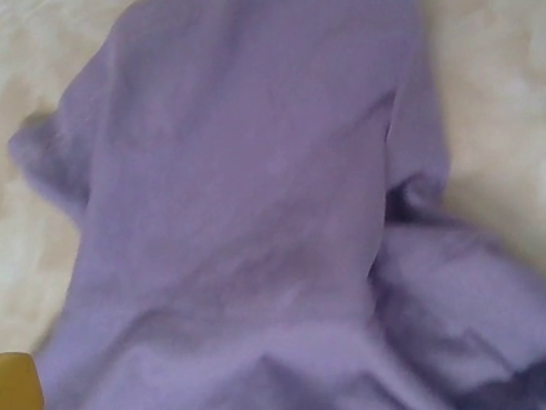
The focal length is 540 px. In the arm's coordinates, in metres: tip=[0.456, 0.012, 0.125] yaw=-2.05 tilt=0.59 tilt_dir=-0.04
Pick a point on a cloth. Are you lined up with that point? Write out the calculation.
Cloth: at (283, 327)
Going straight down, the gripper lands at: (387, 294)
Gap right in the picture ≈ -0.038 m
Gap up in the picture ≈ -0.013 m
Picture right, in the arm's axes = (cos(yaw), sin(yaw)) = (cos(-2.05), sin(-2.05)) = (-0.461, -0.887)
Picture up, in the arm's axes = (-sin(yaw), cos(yaw)) = (0.887, -0.461)
Move = gap right · picture right + gap up · picture up = -0.038 · (-0.461, -0.887) + (-0.013) · (0.887, -0.461) = (0.006, 0.040) m
New position = tip + move = (0.456, 0.012) + (0.006, 0.040) = (0.462, 0.052) m
Distance to move = √(0.006² + 0.040²) = 0.040 m
Lined up (within 0.02 m)? 0.040 ≥ 0.02, so no
